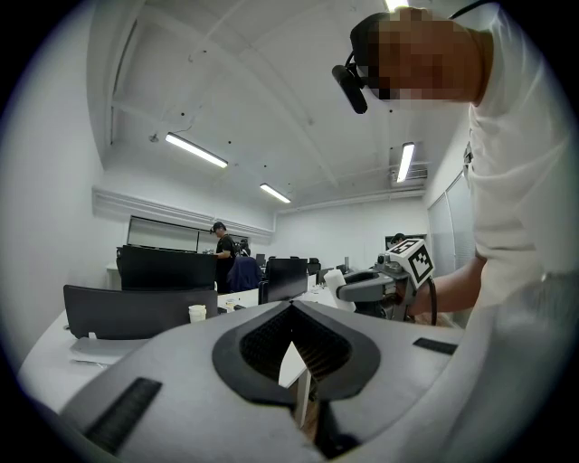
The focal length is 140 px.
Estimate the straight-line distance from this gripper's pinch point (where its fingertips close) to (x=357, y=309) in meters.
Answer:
0.22

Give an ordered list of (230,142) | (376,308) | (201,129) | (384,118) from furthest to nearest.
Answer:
(230,142), (201,129), (384,118), (376,308)

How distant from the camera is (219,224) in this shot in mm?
2409

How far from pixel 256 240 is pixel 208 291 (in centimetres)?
444.9

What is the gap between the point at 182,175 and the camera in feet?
9.67

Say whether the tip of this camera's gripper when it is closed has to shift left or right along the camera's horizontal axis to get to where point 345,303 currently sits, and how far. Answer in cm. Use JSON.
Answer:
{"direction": "right", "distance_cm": 8.7}

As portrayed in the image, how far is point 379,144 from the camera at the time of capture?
2.40 metres

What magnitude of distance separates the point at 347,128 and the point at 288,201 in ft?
8.15

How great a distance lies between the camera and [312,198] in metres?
4.69

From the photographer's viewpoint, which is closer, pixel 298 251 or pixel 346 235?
pixel 346 235

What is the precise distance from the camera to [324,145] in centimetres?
266.1

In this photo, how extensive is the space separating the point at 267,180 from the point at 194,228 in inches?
103.51

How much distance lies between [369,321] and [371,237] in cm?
418.2

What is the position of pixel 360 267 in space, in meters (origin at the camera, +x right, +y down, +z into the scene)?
(2.011, 1.036, 3.564)

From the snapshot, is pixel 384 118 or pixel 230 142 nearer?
pixel 384 118

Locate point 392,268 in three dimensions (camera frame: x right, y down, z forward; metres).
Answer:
(0.190, 0.069, 0.214)

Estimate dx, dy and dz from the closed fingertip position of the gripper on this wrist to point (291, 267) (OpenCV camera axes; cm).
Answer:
(0.9, 27.0, 107.8)

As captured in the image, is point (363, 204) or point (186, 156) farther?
point (363, 204)

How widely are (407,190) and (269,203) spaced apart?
4723 mm

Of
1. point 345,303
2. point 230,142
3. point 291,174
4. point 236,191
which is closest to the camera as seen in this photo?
point 345,303

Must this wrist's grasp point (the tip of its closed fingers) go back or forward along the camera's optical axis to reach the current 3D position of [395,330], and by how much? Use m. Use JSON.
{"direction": "back", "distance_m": 0.061}

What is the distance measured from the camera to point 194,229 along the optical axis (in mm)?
3506

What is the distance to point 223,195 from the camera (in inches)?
153.44

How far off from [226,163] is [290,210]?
2.89 m

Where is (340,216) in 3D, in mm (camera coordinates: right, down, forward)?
(1597, -453, 4128)

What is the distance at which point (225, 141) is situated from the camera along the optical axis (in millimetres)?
2483

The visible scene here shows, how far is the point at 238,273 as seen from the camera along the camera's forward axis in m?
1.71
